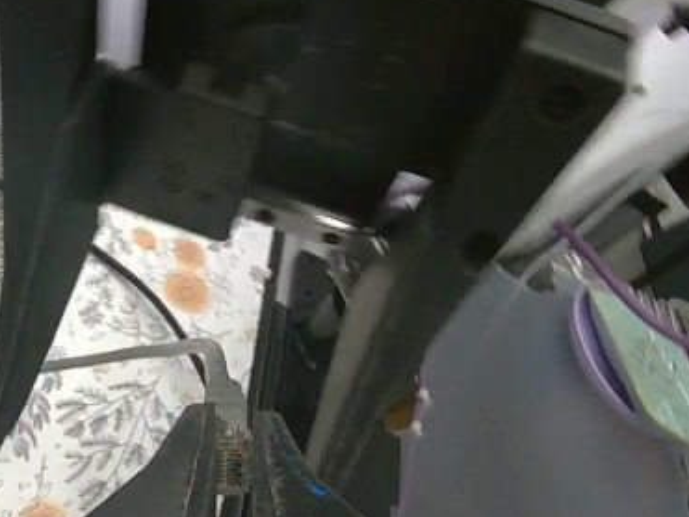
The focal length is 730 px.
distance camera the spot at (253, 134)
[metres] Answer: 0.176 metres.
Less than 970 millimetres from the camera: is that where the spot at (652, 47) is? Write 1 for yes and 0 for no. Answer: 1
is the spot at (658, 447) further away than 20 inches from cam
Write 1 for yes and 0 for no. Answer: 1
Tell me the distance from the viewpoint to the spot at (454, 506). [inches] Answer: Looks like 23.3 inches.
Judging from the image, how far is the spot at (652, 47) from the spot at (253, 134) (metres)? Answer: I get 0.344 metres.
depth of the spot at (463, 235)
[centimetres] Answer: Roughly 15.6 centimetres.
